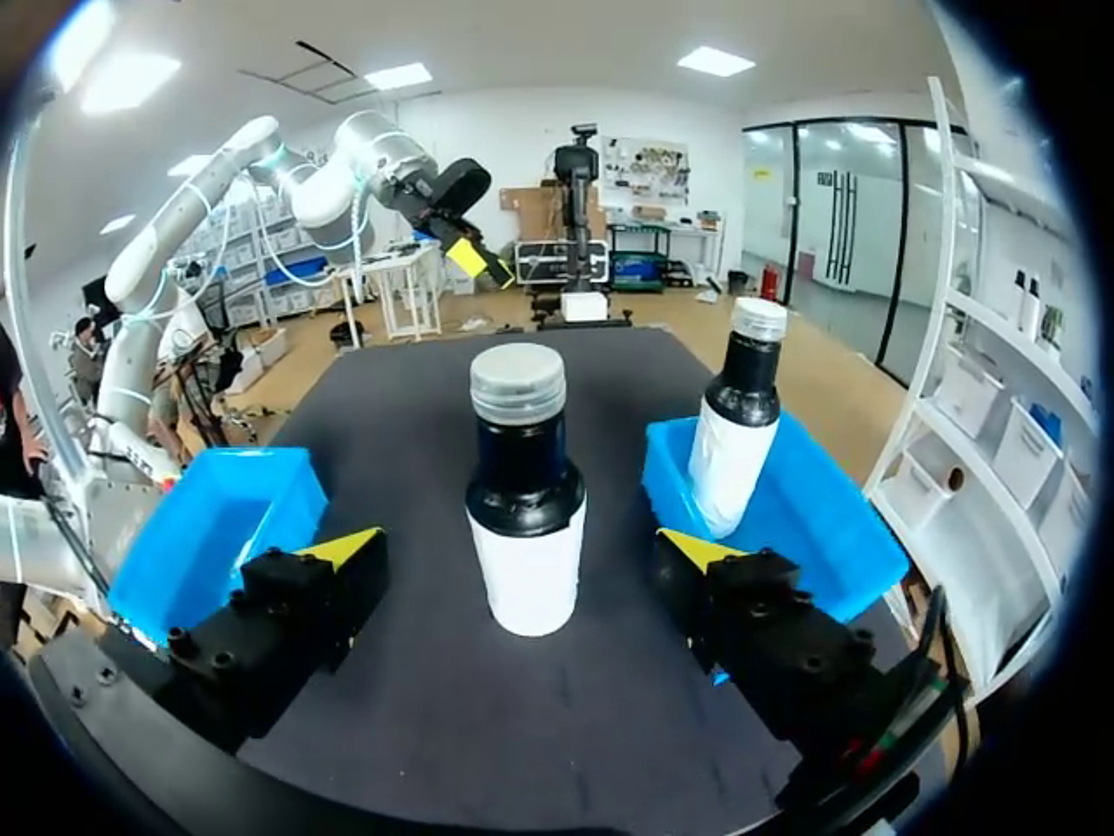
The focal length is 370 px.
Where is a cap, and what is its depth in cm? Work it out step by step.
Location: (516, 375)
Edge pixels: (470, 384), (564, 384)
Size in pixels = 564 − 470 = 94 px
Actual size ≈ 3.8 cm
Depth = focal length × actual size / size in pixels = 370 × 3.8 / 94 = 15.0 cm
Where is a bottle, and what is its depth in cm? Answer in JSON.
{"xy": [528, 497], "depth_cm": 16.4}
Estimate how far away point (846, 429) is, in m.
1.563
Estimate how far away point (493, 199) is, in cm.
361.3
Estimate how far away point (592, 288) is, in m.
2.656
